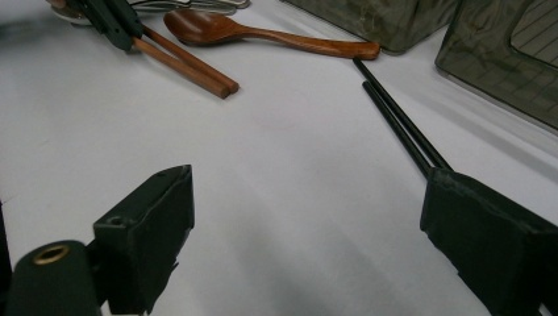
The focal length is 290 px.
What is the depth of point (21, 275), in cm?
5.2
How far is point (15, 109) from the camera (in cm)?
22.2
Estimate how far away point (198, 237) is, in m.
0.141
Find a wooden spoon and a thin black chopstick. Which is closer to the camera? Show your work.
Wooden spoon: at (198, 28), depth: about 23.7 cm
Thin black chopstick: at (421, 141), depth: about 16.0 cm
Compare the depths: 16.0 < 23.7
Closer to the camera: thin black chopstick
